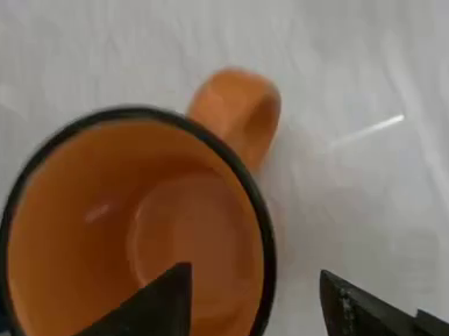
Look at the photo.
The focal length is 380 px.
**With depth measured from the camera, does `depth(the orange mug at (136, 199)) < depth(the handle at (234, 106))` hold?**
no

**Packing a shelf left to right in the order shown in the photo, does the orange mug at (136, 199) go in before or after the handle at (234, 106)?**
before

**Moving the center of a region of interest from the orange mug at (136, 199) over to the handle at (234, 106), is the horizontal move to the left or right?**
right

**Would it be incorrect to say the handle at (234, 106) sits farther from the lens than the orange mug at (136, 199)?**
yes

